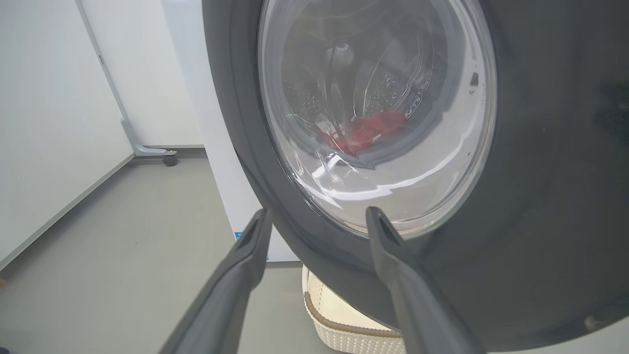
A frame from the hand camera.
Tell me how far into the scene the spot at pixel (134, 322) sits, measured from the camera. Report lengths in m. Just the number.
0.446
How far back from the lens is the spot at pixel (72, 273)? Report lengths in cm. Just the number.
49.8
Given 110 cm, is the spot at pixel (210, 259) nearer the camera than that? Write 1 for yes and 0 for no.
1
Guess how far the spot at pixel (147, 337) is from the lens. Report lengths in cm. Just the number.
43.1
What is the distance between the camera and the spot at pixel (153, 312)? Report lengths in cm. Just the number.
46.9
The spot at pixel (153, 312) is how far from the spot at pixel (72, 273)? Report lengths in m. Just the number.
0.217
